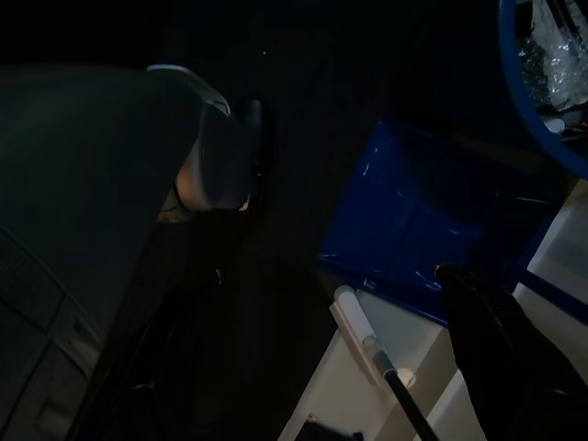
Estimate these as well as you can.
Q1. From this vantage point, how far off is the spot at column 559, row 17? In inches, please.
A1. It's about 11.0 in away.

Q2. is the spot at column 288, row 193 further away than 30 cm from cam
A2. Yes

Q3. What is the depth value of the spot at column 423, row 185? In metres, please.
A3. Somewhere near 0.562 m.

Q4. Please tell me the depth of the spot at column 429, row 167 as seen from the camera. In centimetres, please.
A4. Roughly 55.8 cm from the viewpoint.

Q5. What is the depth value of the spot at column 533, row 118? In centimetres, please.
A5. The depth is 24.8 cm.

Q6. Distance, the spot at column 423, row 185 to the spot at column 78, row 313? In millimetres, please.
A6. Just about 532 mm.

